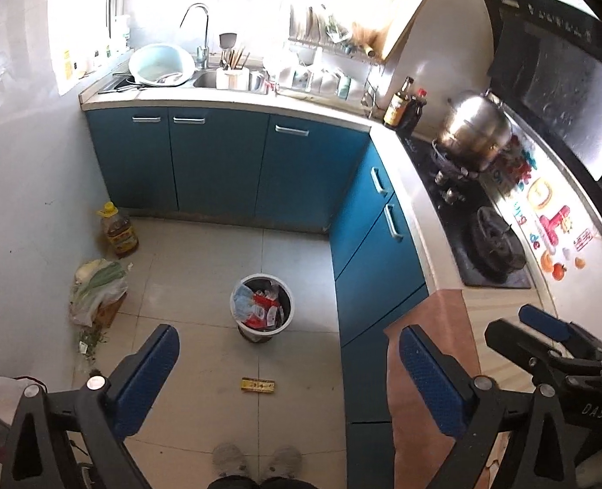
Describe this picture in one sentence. A small kitchen with blue cabinets, a sink and a stove is seen from above, with dark gripper fingers at the sides and a person's feet at the bottom.
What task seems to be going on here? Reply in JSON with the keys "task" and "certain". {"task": "possibly tidying the kitchen floor by putting litter in the bin", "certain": false}
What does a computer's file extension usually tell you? It usually tells you what type of file it is.
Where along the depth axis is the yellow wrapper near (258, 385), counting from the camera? About 40.3 inches
